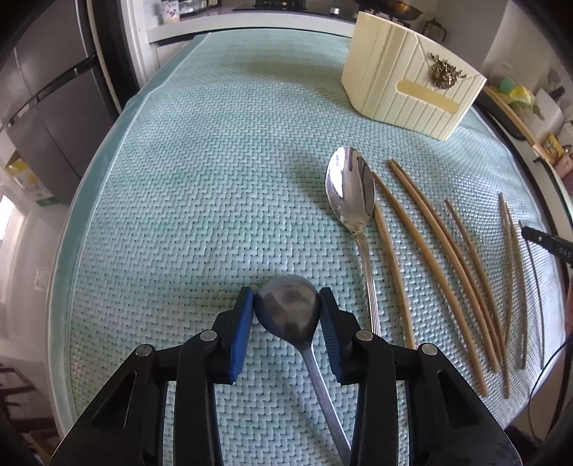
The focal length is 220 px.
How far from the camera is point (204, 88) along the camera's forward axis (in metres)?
0.23

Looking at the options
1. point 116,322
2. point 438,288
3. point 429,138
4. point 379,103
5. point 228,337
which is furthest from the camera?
point 429,138

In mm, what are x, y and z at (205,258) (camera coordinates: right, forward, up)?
(-52, 137, -14)

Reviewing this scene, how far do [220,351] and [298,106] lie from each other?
0.801 feet

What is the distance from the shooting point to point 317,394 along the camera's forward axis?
10.2cm

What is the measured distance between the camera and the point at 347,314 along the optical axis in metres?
0.09

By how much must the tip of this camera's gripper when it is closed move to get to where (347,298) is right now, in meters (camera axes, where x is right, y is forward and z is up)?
(0.041, 0.003, -0.004)

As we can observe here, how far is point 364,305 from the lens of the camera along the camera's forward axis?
132 millimetres

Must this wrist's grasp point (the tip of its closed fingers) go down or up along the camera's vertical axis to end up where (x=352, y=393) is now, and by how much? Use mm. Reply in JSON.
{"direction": "down", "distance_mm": 60}

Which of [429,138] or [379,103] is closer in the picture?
[379,103]

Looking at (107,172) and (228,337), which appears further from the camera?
(107,172)

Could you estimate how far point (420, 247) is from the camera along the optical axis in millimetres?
151

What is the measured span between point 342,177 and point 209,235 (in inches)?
4.02

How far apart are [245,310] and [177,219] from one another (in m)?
0.09

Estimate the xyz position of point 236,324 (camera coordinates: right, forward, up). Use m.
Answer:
(-0.021, 0.088, -0.037)

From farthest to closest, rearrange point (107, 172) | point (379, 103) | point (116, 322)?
point (379, 103), point (107, 172), point (116, 322)

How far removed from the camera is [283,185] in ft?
0.55

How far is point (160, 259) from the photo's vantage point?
13.3cm

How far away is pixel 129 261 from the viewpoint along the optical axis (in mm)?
129

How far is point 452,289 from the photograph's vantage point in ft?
0.46

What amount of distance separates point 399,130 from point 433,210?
123mm

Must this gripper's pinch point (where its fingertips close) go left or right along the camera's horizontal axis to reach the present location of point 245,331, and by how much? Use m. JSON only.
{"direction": "left", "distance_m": 0.018}

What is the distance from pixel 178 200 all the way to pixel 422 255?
194 millimetres

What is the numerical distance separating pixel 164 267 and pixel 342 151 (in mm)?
153

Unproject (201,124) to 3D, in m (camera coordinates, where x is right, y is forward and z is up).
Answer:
(-0.086, 0.194, 0.115)

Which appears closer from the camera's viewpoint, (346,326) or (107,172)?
(346,326)

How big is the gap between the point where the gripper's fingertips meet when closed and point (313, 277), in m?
0.02
